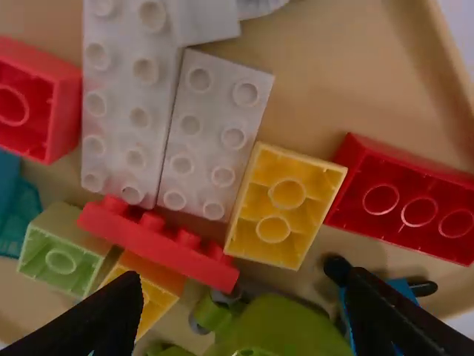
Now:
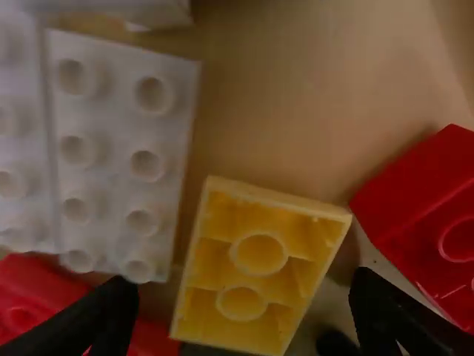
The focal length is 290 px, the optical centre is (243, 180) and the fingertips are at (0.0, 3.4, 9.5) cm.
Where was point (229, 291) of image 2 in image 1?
[265, 220]
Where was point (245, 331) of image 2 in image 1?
[272, 252]
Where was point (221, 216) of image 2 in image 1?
[264, 169]
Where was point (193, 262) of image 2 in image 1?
[244, 200]
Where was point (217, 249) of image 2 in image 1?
[259, 192]
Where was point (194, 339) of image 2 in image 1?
[239, 254]
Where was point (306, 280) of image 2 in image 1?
[316, 214]
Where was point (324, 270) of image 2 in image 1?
[328, 206]
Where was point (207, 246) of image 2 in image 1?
[253, 190]
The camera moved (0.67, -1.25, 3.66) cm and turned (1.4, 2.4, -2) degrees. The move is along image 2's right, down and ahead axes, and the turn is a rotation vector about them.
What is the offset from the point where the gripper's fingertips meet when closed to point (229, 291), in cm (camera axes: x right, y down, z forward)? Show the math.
In image 1: (265, 220)
Lens distortion: small
Without the rotation = (265, 220) rotated by (-1.4, -2.4, 2) degrees = (251, 228)
Parallax in y = 228 - 291 = -63 px
Pixels from centre = 228 - 180 = 48 px
Depth = (focal length * move down - pixels from centre * move ahead) / parallax = (290 * (-1.25) - 48 * 3.66) / (-63) = (-362.5 - 175.68) / (-63) = -538.18 / (-63) = 8.5 cm
Right of the camera = (x - centre x) * depth / focal length = (229 - 243) * 8.5 / 290 = -0.4 cm
Down from the camera = (y - centre y) * depth / focal length = (291 - 180) * 8.5 / 290 = 3.3 cm
Offset = (right, down, depth) - fingertips = (-0.4, 3.3, 8.5) - (0.0, 3.4, 9.5) = (-0.4, -0.1, -1.0) cm
Would closing now pinch that exact spot? yes
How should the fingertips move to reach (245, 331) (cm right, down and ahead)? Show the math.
In image 1: (272, 252)
Lens distortion: small
Without the rotation = (272, 252) rotated by (-1.4, -2.4, 2) degrees = (257, 260)
Parallax in y = 260 - 331 = -71 px
Pixels from centre = 260 - 180 = 80 px
Depth = (focal length * move down - pixels from centre * move ahead) / parallax = (290 * (-1.25) - 80 * 3.66) / (-71) = (-362.5 - 292.8) / (-71) = -655.3 / (-71) = 9.2 cm
Right of the camera = (x - centre x) * depth / focal length = (245 - 243) * 9.2 / 290 = 0.1 cm
Down from the camera = (y - centre y) * depth / focal length = (331 - 180) * 9.2 / 290 = 4.8 cm
Offset = (right, down, depth) - fingertips = (0.1, 4.8, 9.2) - (0.0, 3.4, 9.5) = (0.1, 1.4, -0.3) cm
Would closing now pinch that exact spot? maybe
